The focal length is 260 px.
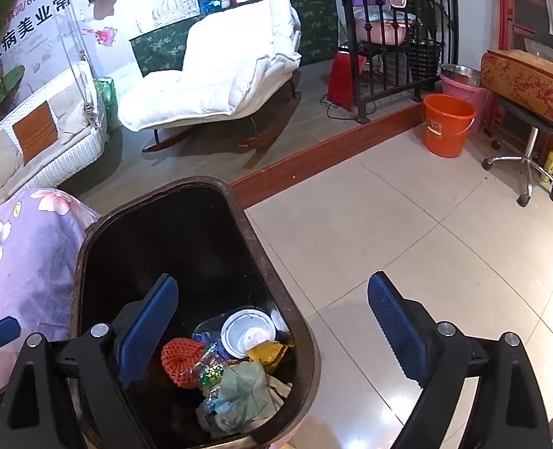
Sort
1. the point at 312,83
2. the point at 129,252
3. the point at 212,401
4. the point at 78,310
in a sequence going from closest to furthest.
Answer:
1. the point at 78,310
2. the point at 212,401
3. the point at 129,252
4. the point at 312,83

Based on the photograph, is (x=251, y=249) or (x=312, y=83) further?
(x=312, y=83)

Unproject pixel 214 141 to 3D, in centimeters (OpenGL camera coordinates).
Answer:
(-33.8, 44.9, -134.2)

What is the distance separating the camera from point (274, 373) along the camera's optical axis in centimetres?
30.6

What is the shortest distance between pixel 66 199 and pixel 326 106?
1389 mm

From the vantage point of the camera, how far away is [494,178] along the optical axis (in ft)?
3.112

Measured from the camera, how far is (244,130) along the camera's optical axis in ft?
4.421

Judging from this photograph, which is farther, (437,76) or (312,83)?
(312,83)

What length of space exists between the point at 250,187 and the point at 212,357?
854 millimetres

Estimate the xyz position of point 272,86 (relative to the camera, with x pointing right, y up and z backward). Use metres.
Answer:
(-0.018, 0.595, -1.026)

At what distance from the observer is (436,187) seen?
101.1cm

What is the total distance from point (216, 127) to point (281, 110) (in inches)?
15.76

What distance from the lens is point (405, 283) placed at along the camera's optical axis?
770 mm

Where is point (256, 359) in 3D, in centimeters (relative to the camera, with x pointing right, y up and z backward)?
(-2.6, -18.0, -31.4)

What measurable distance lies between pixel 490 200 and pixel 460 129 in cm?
36.4

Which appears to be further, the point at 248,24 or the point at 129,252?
the point at 248,24

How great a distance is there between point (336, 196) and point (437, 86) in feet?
3.788

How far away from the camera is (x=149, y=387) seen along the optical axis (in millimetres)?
260

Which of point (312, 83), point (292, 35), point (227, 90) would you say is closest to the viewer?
point (227, 90)

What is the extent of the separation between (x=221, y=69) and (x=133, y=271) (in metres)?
1.295

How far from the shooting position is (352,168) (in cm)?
119.1

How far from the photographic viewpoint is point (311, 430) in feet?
1.698

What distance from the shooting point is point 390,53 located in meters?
1.092
